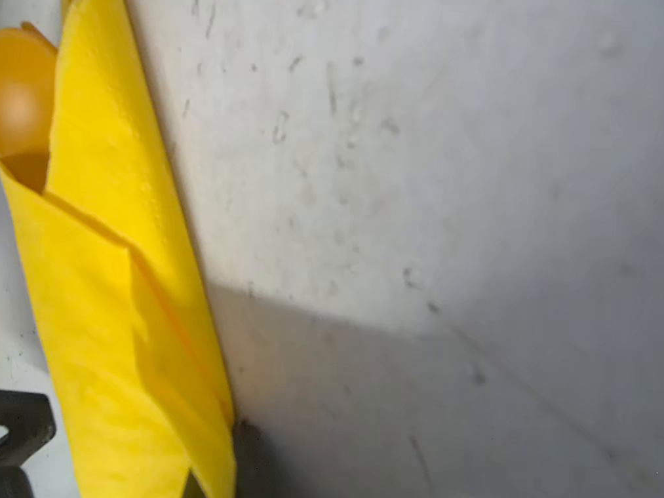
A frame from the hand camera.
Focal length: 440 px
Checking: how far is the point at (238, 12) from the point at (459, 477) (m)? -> 0.077 m
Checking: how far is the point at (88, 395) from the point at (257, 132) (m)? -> 0.078 m
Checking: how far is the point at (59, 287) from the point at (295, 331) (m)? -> 0.062 m
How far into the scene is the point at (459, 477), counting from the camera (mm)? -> 73 mm
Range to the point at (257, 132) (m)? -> 0.078 m
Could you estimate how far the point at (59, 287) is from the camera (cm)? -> 9.9 cm
